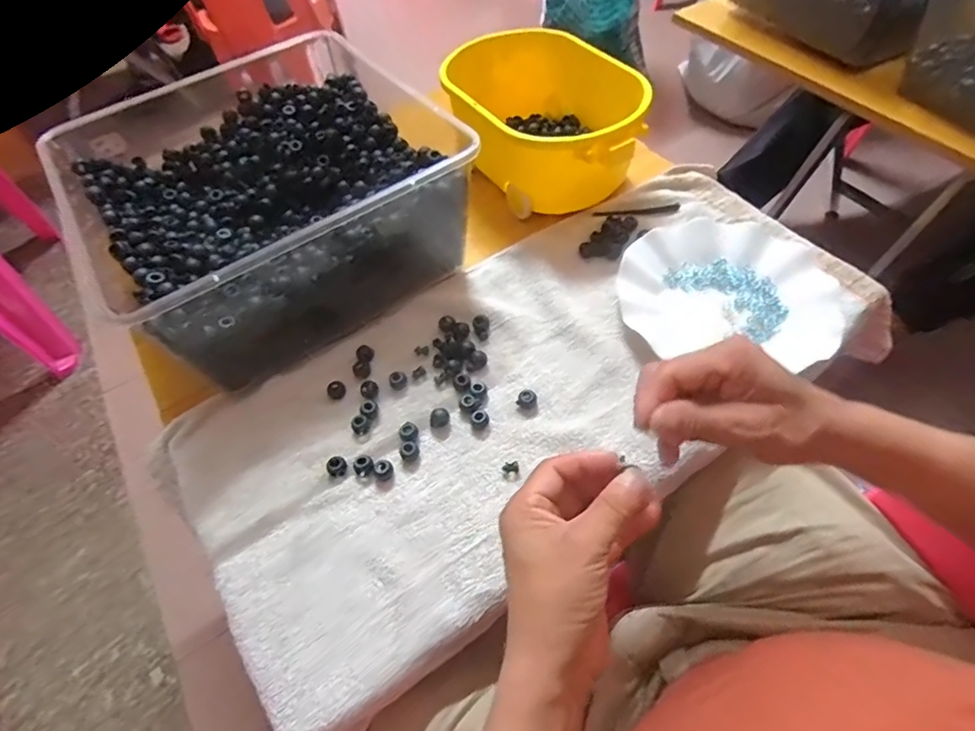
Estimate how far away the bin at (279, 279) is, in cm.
50.2
